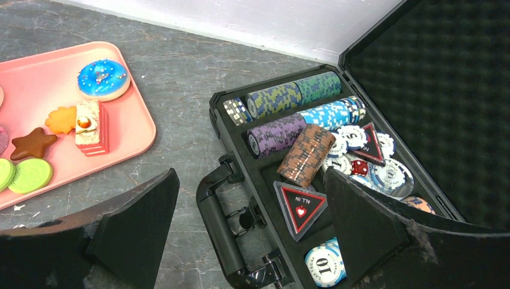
Q1. Suppose you stand behind the camera facing the same way. Which shoulder, right or left, is the blue donut closer to?
A1. left

Q2. Suppose someone pokes the pink tray at x=38, y=76 so it slides left in the picture; does it go away from the centre or toward the centre of the frame?
A2. away from the centre

Q3. To tow the blue donut toward the nearer side edge of the picture, do you pull it left?
A3. yes

Q4. Assuming grippers parked at each side edge of the image and the closer one picks things up, will the right gripper pick up the pink tray at x=38, y=76?
A4. no

